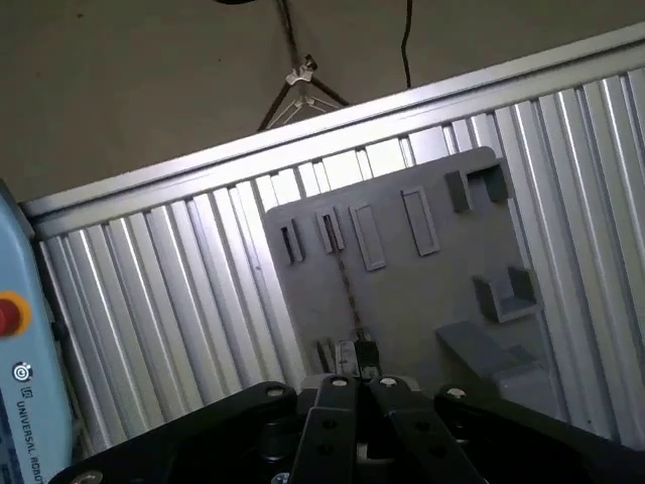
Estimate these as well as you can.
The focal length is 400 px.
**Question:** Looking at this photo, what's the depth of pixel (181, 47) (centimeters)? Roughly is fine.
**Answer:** 106 centimeters.

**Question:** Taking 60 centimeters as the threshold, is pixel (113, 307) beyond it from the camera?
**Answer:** No.

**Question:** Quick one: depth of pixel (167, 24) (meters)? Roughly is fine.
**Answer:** 1.06 meters.

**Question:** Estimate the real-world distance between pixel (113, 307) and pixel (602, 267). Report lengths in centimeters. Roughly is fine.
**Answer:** 44 centimeters.

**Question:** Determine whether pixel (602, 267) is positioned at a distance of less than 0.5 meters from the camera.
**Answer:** Yes.

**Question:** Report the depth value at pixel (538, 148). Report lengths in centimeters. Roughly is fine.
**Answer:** 35 centimeters.

